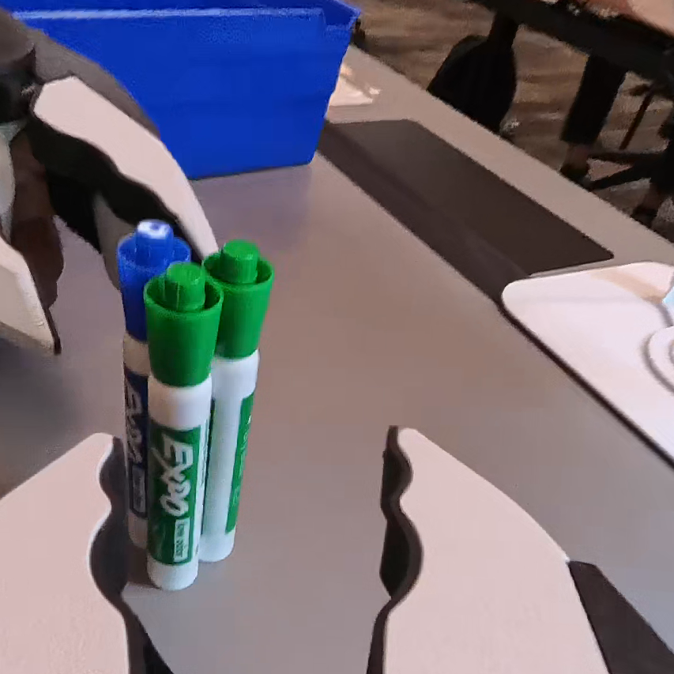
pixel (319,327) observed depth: 14.2 inches
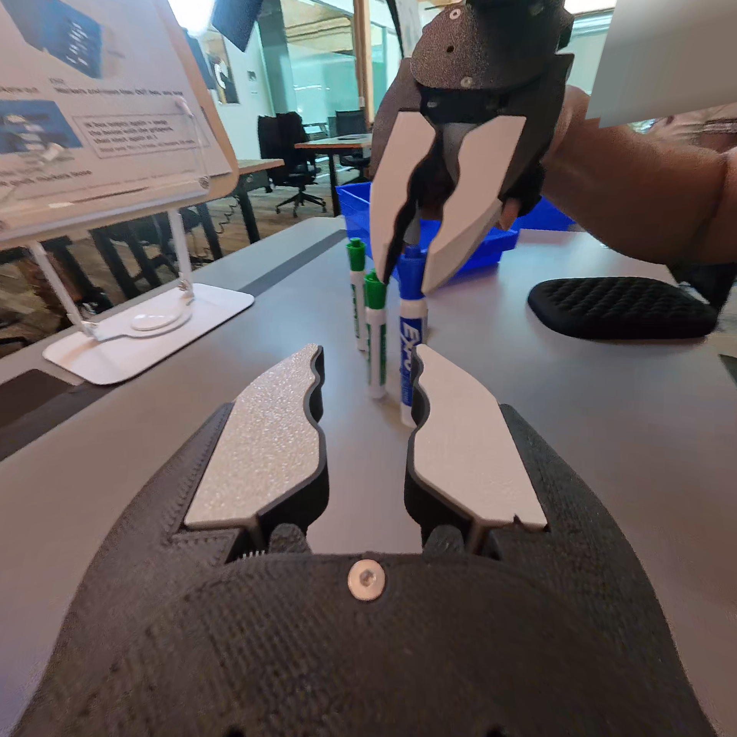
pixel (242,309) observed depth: 17.6 inches
